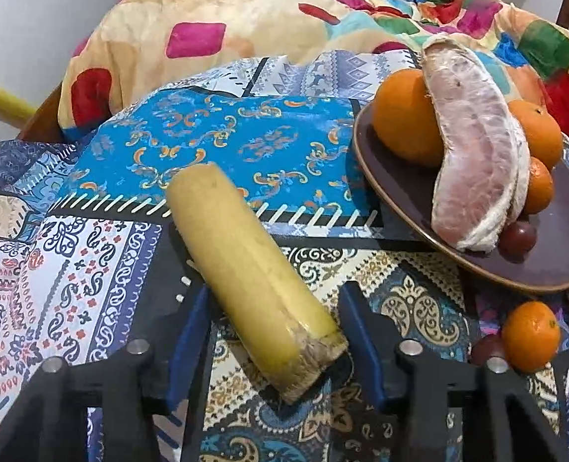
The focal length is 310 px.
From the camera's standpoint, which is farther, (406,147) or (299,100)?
(299,100)

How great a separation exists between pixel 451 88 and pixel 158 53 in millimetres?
450

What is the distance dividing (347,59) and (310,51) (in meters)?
0.074

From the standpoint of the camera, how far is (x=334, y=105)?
0.733 feet

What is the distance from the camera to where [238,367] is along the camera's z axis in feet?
0.380

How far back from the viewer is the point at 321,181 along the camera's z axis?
0.589ft

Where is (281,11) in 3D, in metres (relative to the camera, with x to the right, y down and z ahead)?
(-0.003, -0.370, 0.418)

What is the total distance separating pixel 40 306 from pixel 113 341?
0.175 ft

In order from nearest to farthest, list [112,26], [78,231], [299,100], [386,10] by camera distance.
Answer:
[78,231]
[299,100]
[112,26]
[386,10]

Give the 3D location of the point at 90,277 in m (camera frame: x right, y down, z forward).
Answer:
(-0.102, 0.026, 0.137)

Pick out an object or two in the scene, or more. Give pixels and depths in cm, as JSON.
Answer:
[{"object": "grape", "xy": [487, 351], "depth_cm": 10.6}, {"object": "patterned tablecloth", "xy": [76, 249], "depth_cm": 14.6}, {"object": "colourful blanket", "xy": [255, 21], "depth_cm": 40.3}]

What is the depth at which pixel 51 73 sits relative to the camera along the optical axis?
0.978m

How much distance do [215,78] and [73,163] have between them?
26.6cm

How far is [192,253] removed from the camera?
0.124 meters

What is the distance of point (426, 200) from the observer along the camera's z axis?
0.531 feet

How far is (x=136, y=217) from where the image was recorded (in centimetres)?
16.0

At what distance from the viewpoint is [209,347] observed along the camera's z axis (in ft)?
0.396

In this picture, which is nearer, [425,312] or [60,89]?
[425,312]
